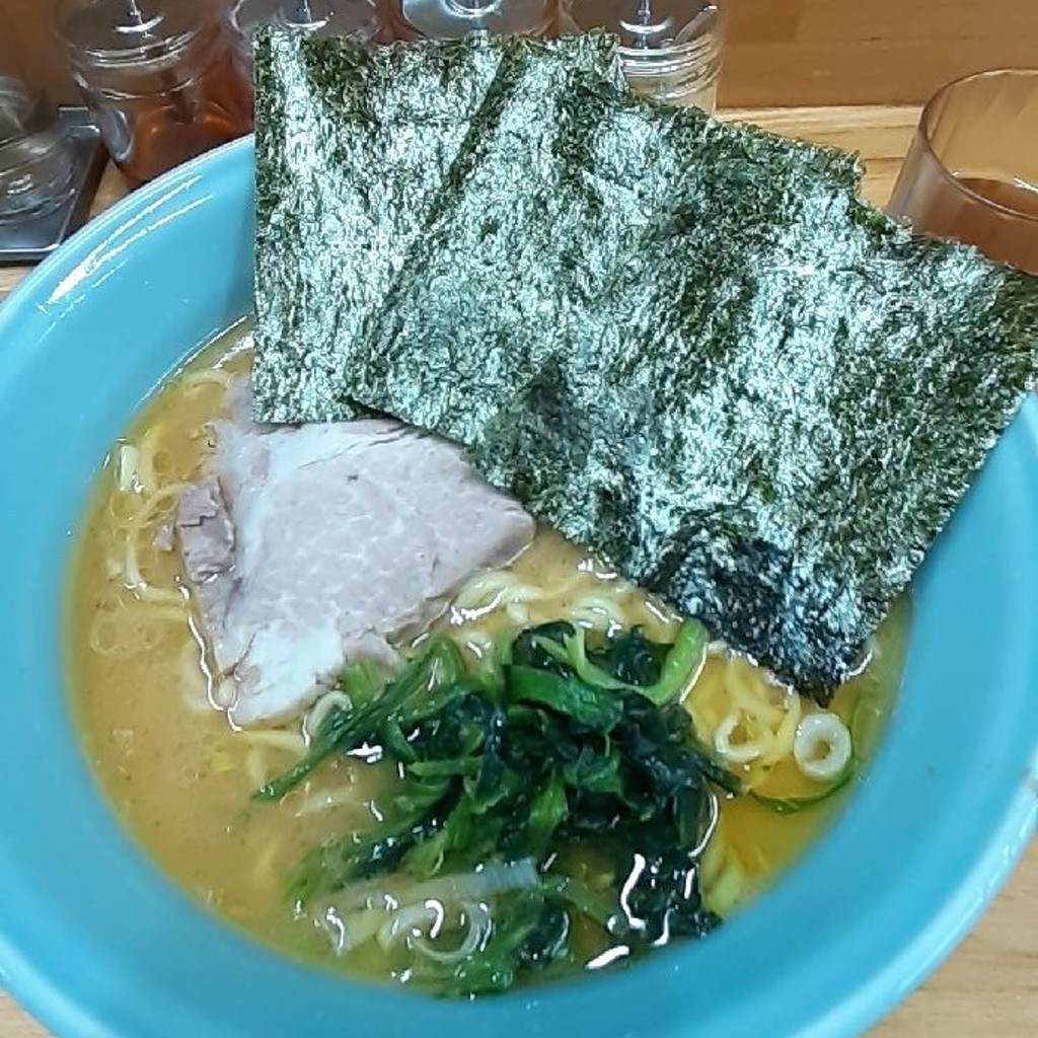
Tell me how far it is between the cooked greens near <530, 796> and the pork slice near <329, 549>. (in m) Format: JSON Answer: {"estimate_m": 0.069}
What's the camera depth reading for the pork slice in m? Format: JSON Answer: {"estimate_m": 0.357}
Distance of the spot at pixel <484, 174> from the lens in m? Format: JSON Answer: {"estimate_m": 0.357}
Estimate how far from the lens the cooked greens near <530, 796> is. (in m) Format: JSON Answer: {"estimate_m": 0.323}
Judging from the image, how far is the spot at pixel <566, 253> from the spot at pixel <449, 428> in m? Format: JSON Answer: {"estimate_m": 0.043}
